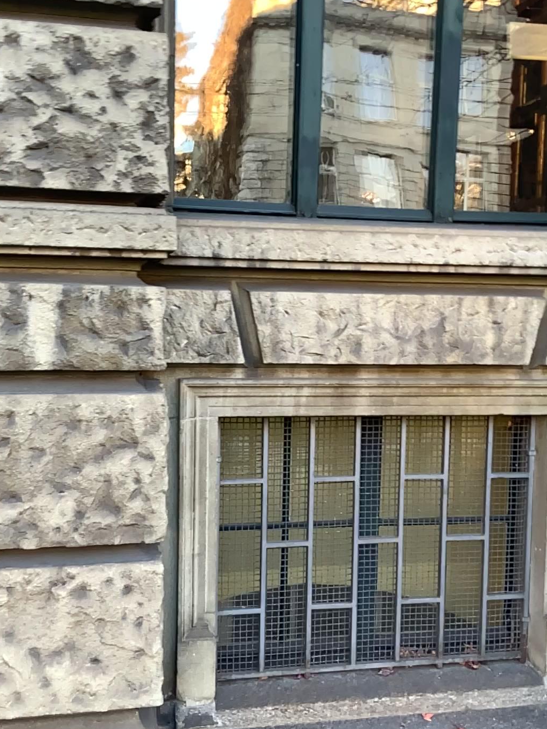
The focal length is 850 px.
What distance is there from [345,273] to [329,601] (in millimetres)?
1244

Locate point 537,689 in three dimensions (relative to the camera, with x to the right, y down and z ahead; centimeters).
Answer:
(99, 122, 319)

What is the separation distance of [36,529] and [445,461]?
1.54 meters

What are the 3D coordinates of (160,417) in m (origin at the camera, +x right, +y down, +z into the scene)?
(-0.34, 0.16, 2.61)

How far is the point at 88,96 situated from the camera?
2360 millimetres

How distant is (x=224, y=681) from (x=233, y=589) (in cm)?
33

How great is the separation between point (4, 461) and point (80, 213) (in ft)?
2.40

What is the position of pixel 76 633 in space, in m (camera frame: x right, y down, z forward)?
(-0.57, 0.78, 2.50)

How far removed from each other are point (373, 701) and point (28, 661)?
50.5 inches

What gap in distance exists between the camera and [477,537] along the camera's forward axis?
128 inches

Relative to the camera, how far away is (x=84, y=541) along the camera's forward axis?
249 centimetres

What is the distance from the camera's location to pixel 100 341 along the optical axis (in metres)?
2.45

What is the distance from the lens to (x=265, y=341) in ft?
9.41

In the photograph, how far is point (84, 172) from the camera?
7.80 ft

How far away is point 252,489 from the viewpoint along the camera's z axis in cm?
310

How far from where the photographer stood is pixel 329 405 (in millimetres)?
3006

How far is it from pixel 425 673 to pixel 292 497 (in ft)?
2.83

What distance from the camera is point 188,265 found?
8.75ft
